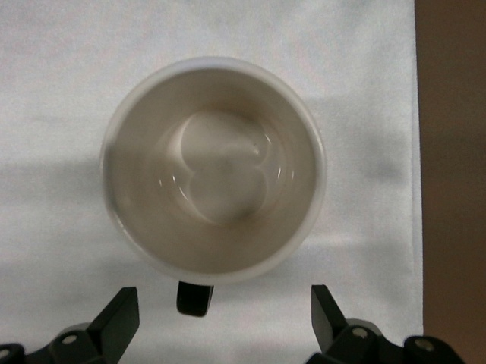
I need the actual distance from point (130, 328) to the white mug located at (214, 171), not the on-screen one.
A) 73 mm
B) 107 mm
B) 107 mm
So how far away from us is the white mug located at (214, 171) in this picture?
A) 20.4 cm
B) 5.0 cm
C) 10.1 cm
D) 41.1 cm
A) 20.4 cm
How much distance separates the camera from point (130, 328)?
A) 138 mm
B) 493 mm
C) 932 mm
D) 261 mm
A) 138 mm
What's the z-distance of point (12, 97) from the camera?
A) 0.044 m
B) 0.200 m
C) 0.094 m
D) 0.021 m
B) 0.200 m
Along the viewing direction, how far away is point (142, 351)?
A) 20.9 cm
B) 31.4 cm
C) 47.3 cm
A) 20.9 cm
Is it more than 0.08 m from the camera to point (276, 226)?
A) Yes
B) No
A) Yes
